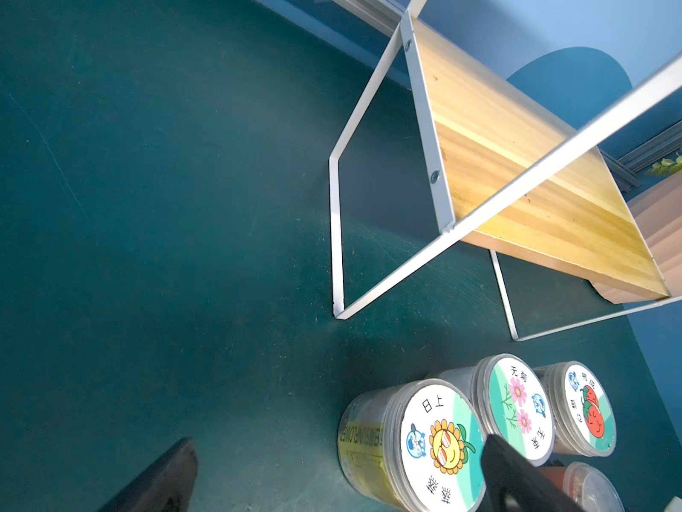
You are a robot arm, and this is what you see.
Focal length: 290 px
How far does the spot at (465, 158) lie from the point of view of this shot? Around 7.6 inches
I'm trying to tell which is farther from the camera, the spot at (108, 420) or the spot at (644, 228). The spot at (644, 228)
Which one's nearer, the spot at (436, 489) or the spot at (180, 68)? The spot at (436, 489)
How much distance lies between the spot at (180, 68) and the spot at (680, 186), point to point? Around 28.1 inches
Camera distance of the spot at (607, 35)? Around 19.2 inches
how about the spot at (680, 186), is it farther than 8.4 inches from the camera Yes
